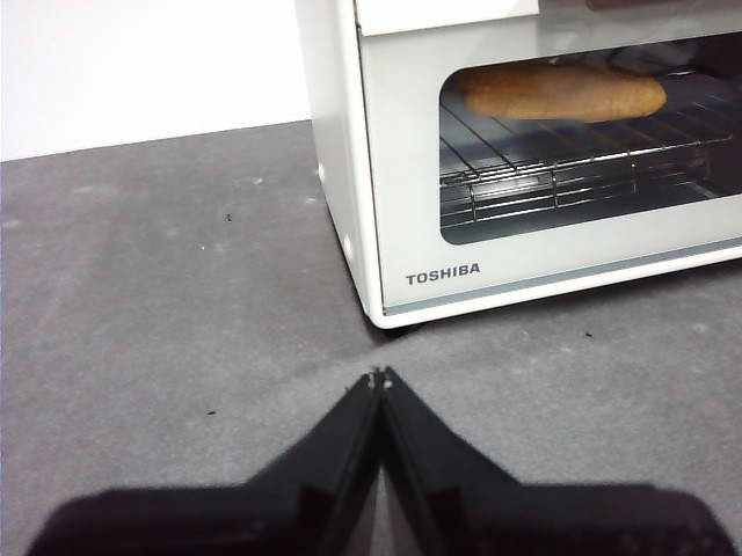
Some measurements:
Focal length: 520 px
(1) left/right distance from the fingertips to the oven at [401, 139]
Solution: right: 9 mm
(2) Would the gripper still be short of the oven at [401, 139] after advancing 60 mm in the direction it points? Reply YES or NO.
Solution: YES
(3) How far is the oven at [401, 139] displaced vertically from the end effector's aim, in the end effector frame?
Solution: up: 47 mm
